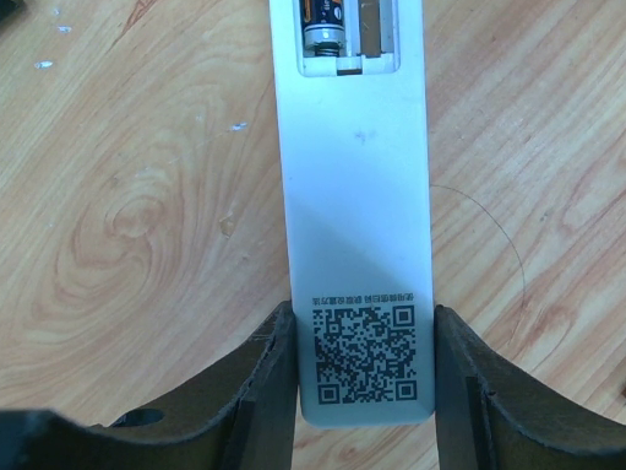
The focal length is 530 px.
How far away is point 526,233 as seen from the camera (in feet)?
0.472

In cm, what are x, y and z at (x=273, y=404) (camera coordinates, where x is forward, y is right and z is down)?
(9.2, -0.7, 2.9)

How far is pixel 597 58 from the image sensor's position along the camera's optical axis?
13.6cm

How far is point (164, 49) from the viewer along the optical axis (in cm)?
14.8

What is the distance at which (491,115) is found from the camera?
5.56 inches

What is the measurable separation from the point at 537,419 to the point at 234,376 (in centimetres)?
5.1

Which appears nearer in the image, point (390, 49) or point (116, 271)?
point (390, 49)

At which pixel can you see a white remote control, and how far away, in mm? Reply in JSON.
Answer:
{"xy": [359, 200], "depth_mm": 127}

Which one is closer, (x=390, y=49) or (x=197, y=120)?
(x=390, y=49)

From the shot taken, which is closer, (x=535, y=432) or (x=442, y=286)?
(x=535, y=432)

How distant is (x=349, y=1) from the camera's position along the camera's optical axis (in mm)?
123

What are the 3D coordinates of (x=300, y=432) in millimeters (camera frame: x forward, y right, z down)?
(158, -3, 59)

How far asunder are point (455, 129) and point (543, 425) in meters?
0.092

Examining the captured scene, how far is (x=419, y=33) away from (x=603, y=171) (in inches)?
2.57

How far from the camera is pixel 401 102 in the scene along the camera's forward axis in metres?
0.124

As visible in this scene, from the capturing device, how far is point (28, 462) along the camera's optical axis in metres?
0.034

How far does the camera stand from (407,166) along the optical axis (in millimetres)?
125

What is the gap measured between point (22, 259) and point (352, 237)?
0.097 m
